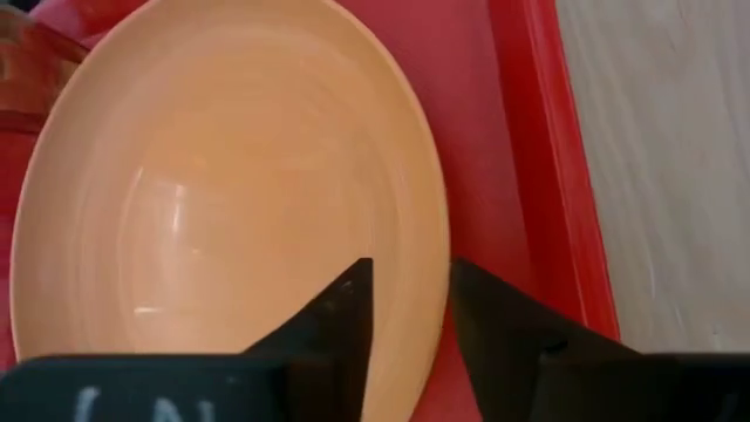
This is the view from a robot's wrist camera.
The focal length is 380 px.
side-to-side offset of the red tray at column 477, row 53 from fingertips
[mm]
right by 31
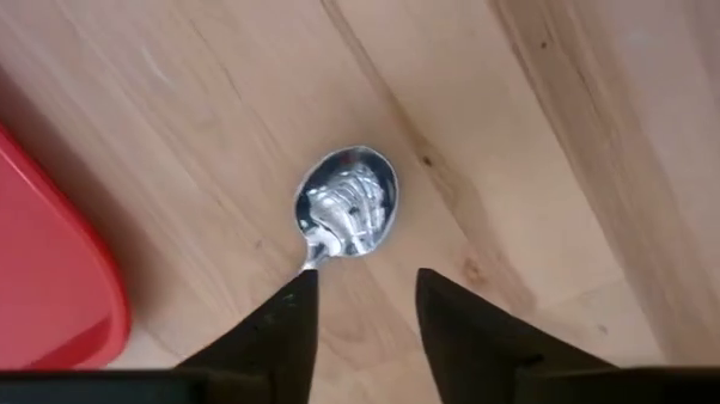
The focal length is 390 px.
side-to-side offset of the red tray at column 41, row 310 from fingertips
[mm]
left by 212
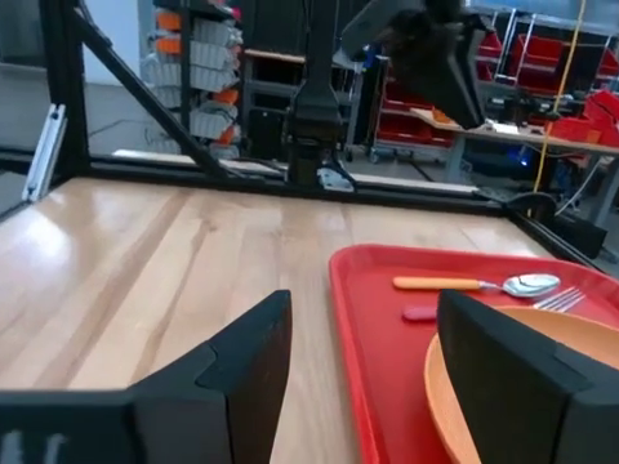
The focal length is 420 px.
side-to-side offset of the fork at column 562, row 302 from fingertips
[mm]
right by 259
